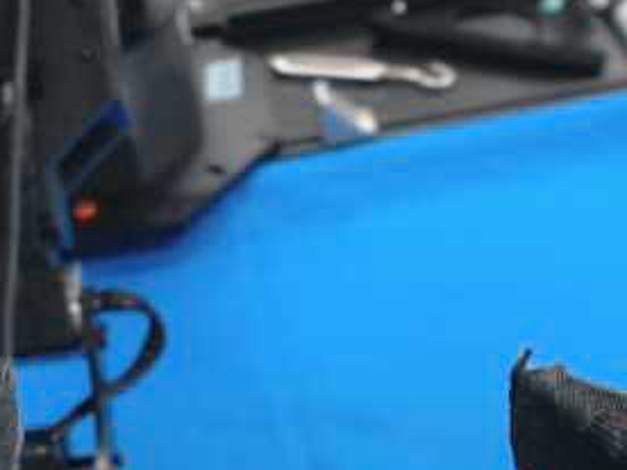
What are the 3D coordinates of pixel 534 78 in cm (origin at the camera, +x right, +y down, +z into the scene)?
(12.8, -9.0, 85.5)

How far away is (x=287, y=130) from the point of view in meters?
0.811

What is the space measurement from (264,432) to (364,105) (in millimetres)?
280

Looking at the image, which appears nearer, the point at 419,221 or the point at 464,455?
the point at 464,455

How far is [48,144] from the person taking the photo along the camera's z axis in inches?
15.48

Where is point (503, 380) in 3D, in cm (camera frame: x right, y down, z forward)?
(8.2, 6.3, 63.1)

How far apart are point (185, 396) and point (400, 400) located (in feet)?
0.315

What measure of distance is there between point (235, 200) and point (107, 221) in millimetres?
70

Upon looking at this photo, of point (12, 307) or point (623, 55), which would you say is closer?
point (12, 307)

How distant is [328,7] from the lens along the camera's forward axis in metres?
0.924

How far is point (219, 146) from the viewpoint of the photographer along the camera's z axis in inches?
30.63

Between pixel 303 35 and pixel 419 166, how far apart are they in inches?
7.45

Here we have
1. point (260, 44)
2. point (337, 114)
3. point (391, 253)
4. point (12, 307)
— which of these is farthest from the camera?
point (260, 44)

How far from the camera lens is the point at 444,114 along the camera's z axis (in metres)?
0.814

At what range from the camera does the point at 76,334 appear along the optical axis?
1.272 feet

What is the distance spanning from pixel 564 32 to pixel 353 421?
1.208 feet

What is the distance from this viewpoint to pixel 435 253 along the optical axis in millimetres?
708

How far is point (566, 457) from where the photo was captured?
0.141 metres

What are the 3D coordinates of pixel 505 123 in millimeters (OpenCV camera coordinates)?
(102, -59, 782)

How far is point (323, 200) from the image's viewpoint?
0.751 metres

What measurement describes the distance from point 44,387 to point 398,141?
0.795ft

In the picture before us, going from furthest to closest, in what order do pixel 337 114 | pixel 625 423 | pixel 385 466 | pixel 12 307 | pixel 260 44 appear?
pixel 260 44, pixel 337 114, pixel 385 466, pixel 12 307, pixel 625 423

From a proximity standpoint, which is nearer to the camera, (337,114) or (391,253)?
(391,253)
